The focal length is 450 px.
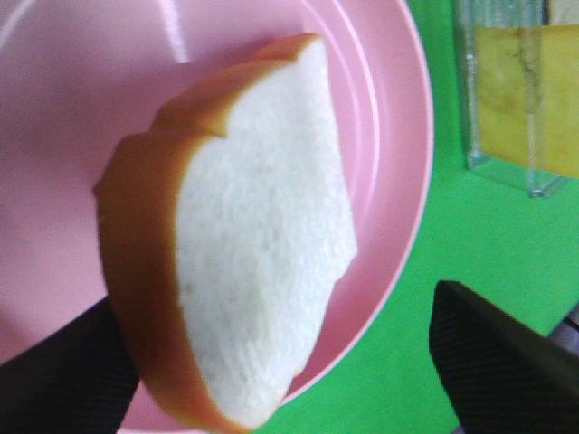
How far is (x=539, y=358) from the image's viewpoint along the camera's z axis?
8.0cm

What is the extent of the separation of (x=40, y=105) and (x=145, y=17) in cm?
4.5

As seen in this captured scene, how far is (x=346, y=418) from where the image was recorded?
0.286m

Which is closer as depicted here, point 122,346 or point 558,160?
point 122,346

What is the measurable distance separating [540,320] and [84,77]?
453 millimetres

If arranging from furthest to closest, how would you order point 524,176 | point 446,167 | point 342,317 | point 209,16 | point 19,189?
point 446,167
point 524,176
point 342,317
point 209,16
point 19,189

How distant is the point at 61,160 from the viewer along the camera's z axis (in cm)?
14.3

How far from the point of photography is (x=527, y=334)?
90 mm

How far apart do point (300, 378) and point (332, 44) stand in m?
0.153

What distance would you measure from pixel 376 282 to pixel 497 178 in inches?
4.69

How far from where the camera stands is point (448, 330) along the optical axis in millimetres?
110

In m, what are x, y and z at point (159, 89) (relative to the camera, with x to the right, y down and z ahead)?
(-0.046, -0.039, 0.160)

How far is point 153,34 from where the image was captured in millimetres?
156

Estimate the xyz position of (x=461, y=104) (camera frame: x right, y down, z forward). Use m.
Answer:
(0.109, -0.058, 0.281)

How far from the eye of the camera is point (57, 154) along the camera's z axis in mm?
142

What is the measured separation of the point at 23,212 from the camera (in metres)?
0.139

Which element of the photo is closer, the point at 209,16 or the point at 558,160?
the point at 209,16

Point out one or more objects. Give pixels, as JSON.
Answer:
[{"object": "slice", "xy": [263, 270]}]
